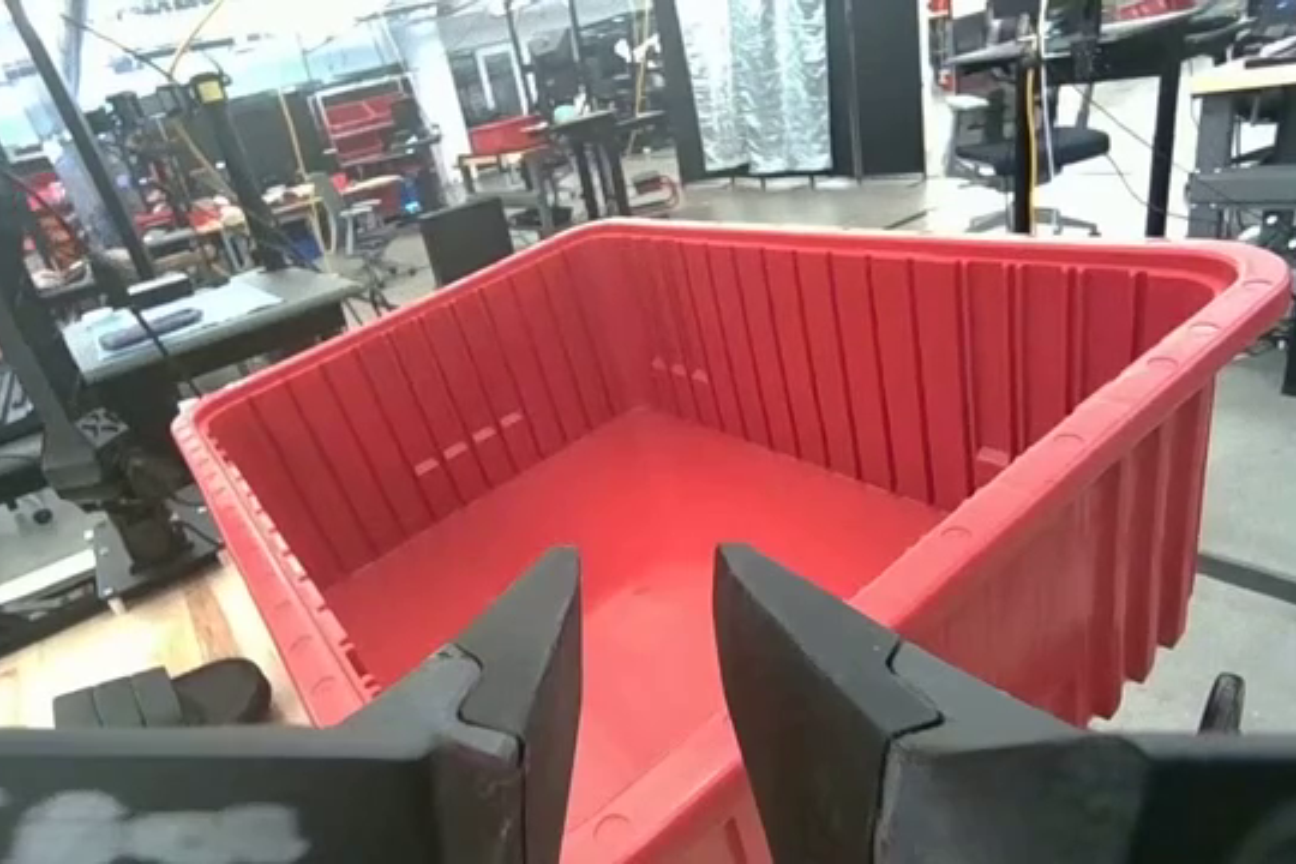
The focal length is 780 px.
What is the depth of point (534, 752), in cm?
6.0
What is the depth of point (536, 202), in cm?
540.4
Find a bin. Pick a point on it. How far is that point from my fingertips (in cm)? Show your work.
Where the fingertips would meet: pixel (651, 568), depth ≈ 10.9 cm
Bin: pixel (814, 457), depth ≈ 64.8 cm
Ahead = object depth − fingertip depth = 64.8 − 10.9 = 53.9 cm
Right of the fingertips ≈ 18.8 cm
Down from the fingertips ≈ -0.1 cm
Distance = √(ahead² + right² + down²) = √(53.9² + 18.8² + (-0.1)²) = 57.1 cm
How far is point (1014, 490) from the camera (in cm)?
25.6
